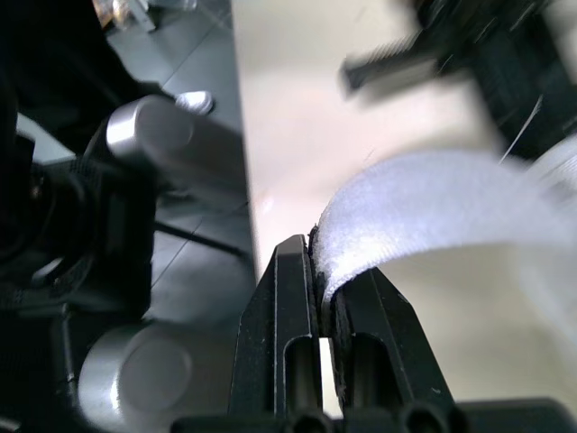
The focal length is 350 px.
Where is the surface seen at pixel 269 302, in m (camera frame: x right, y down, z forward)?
(-0.004, 0.017, 0.070)

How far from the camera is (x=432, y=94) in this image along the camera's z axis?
0.591ft

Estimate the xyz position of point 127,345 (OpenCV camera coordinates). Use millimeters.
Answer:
(-129, 99, 274)

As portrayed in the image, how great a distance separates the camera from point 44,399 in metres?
0.28

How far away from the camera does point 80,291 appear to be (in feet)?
0.88

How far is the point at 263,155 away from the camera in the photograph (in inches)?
7.63

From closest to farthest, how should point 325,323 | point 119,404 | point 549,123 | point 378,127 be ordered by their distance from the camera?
point 325,323, point 549,123, point 378,127, point 119,404

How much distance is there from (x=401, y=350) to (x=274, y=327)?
0.075ft

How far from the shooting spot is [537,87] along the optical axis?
128 mm

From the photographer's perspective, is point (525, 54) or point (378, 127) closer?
point (525, 54)

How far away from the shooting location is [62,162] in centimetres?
31.0

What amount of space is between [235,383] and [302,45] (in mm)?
206

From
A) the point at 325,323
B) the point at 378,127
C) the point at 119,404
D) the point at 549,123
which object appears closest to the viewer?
the point at 325,323

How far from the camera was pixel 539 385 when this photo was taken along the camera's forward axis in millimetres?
126

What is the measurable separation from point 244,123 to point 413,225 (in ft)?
0.51

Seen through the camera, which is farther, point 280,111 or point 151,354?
point 151,354

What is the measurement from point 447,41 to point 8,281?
13.10 inches

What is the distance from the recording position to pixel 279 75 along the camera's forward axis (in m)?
0.21

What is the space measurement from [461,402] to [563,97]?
121 millimetres

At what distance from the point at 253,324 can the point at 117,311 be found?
277 millimetres

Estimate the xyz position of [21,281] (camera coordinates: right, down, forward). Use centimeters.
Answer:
(-20.9, 4.9, 26.8)

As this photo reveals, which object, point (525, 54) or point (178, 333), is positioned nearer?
point (525, 54)

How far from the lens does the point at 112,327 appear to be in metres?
0.30
